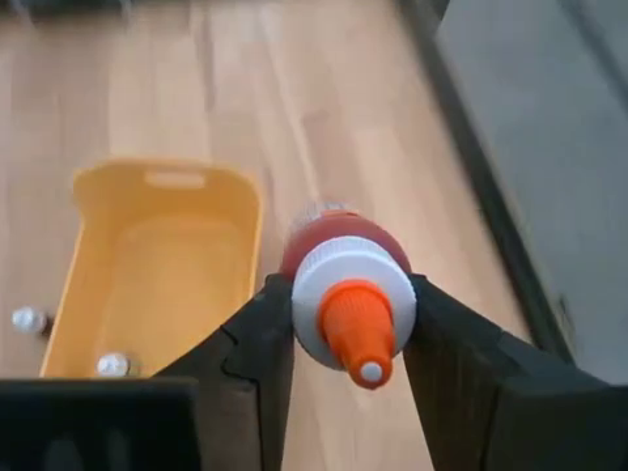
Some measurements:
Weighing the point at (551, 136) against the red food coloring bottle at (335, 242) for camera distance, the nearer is the red food coloring bottle at (335, 242).
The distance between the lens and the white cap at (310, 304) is 0.095 m.
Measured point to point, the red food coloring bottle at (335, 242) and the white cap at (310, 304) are 0.017 m apart.
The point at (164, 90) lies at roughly 0.441 m from the camera.
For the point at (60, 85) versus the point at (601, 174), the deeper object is the point at (601, 174).
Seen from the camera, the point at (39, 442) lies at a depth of 0.037 m.
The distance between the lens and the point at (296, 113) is 0.443 m.
